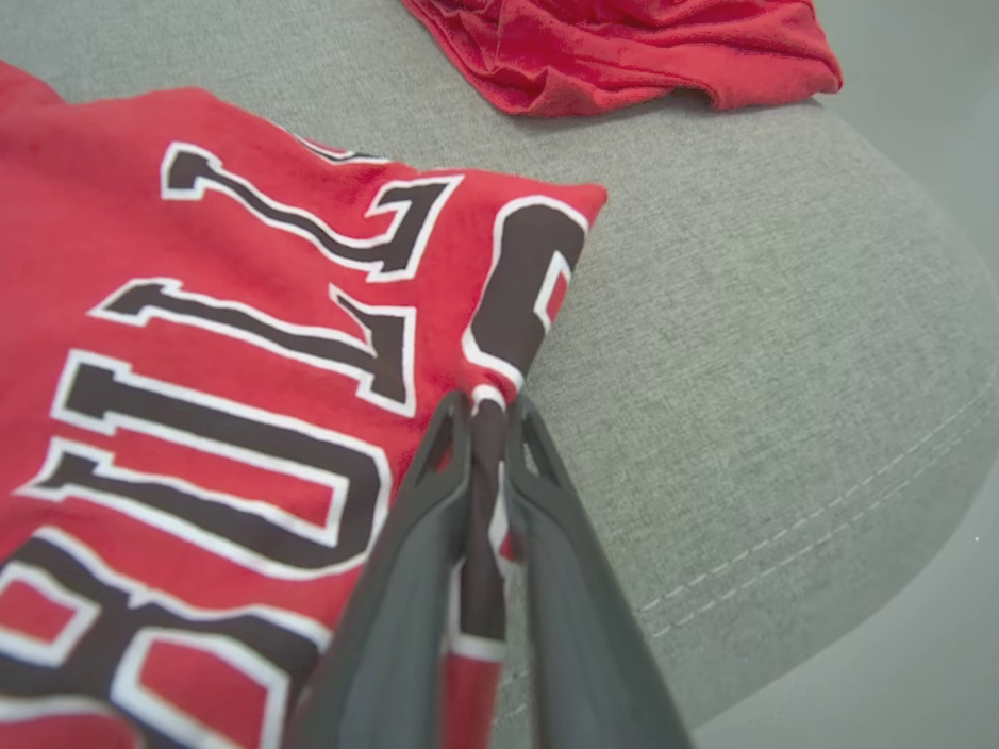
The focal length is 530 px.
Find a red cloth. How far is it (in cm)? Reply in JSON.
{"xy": [565, 48], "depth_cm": 18.0}
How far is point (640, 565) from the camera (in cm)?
11.5
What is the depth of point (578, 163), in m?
0.174
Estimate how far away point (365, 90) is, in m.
0.191
